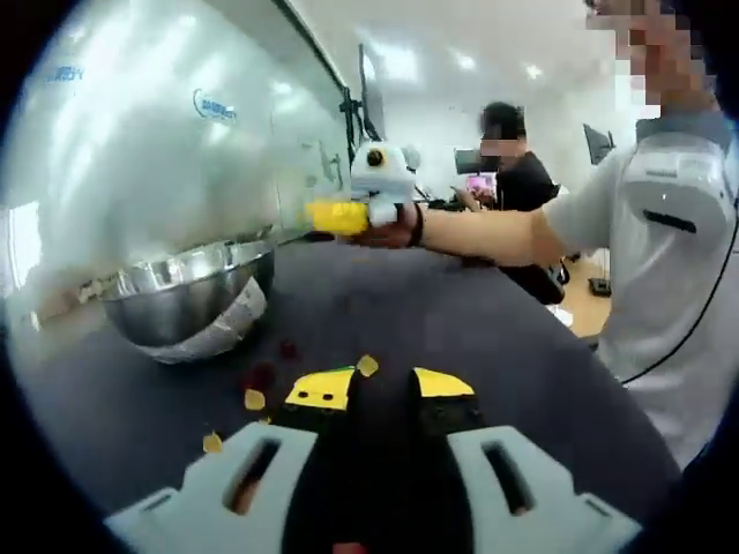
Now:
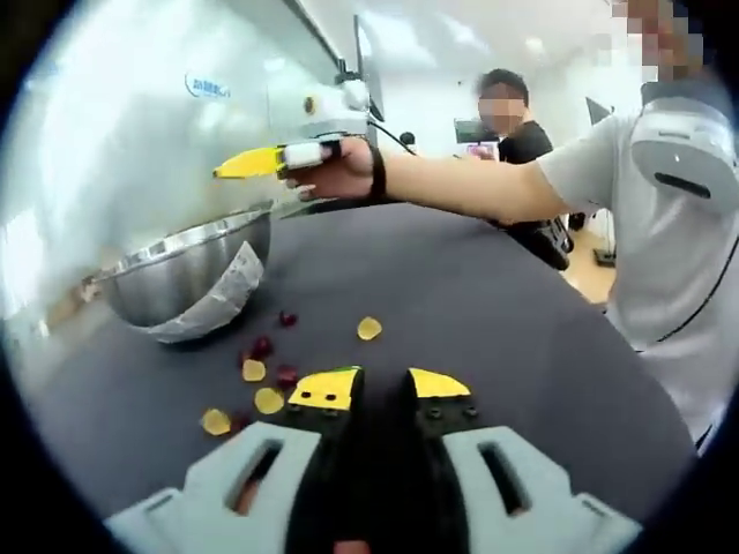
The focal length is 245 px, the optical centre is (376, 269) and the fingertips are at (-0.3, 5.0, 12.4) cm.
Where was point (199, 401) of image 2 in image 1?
[199, 422]
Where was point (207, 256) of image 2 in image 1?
[214, 289]
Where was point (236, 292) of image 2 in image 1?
[240, 323]
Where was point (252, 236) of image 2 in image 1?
[257, 270]
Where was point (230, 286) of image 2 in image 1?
[235, 318]
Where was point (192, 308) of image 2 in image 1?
[196, 336]
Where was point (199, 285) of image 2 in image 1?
[204, 315]
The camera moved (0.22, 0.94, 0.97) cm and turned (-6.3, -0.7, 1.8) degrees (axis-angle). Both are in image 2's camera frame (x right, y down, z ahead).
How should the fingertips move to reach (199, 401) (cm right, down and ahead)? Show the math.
In image 1: (199, 422)
Lens distortion: too large to triangulate
Estimated depth ~ 11.5 cm
Right of the camera ~ -12.1 cm
Down from the camera ~ 9.0 cm
Offset = (right, down, depth) - fingertips = (-12.1, 9.0, 11.5) - (-0.3, 5.0, 12.4) = (-11.8, 4.0, -0.9) cm
Between the fingers? no
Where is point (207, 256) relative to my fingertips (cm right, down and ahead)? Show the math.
In image 1: (214, 289)
Lens distortion: too large to triangulate
Estimated depth ~ 13.0 cm
Right of the camera ~ -11.0 cm
Down from the camera ~ -0.8 cm
Offset = (right, down, depth) - fingertips = (-11.0, -0.8, 13.0) - (-0.3, 5.0, 12.4) = (-10.7, -5.8, 0.6) cm
Between the fingers? no
